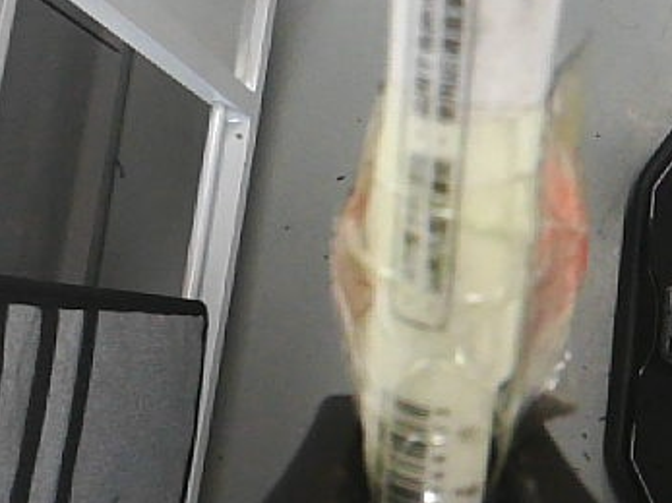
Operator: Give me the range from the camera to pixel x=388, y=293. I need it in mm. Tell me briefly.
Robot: Roughly 92 mm.
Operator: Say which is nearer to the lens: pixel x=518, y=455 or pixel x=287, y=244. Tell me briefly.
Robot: That would be pixel x=518, y=455.
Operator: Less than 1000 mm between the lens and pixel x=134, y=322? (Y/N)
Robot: Y
